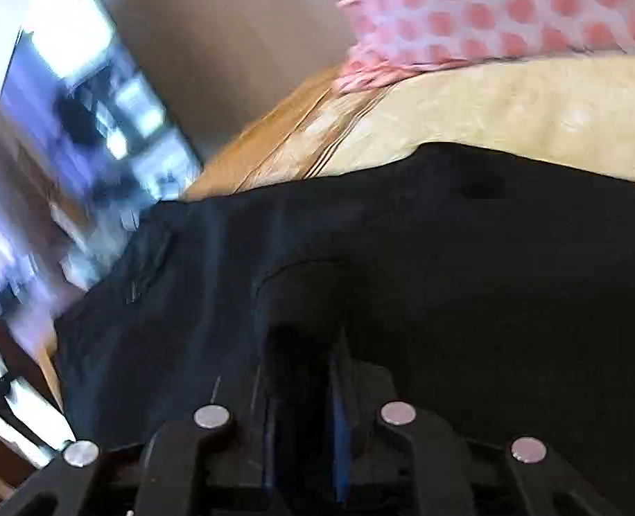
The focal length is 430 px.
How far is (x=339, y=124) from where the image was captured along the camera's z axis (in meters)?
0.403

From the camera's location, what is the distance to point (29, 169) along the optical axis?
2.775 meters

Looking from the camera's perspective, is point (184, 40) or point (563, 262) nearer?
point (563, 262)

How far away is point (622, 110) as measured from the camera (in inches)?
8.49

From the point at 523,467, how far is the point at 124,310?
29.2 cm

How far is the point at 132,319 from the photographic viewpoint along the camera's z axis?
278mm

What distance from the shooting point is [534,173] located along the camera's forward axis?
0.195 m

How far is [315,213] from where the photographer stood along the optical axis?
9.64 inches

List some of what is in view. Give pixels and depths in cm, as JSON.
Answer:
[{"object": "cream cloth", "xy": [618, 111], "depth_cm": 21.8}, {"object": "black pants", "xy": [584, 305], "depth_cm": 13.5}]

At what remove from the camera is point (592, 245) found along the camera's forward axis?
0.149 meters

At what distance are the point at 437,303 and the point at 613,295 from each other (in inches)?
2.77

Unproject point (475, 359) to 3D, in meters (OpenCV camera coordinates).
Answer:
(0.056, 0.036, 0.141)

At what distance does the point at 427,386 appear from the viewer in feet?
0.462

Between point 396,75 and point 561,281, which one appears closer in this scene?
point 561,281

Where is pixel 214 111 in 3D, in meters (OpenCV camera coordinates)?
(-0.244, -0.345, 0.948)

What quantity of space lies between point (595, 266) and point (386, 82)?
35.3 cm

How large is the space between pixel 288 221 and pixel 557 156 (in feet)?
0.550

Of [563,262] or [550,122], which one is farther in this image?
[550,122]
